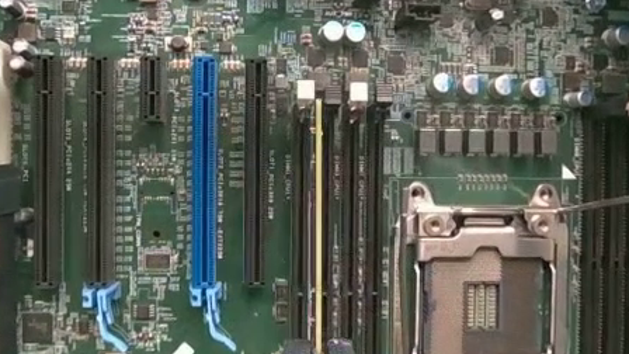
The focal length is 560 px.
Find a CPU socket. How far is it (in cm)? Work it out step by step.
Location: (487, 301)
Edge pixels: (405, 303), (568, 301)
Apparent size = √((568 - 405)² + (303 - 301)²) = 163 px
Physical size ≈ 7.1 cm
Distance from the camera = focal length × physical size / apparent size = 560 × 7.1 / 163 = 24.4 cm
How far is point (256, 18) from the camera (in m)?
0.225
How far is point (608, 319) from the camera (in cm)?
23.3
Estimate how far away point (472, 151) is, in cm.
22.7
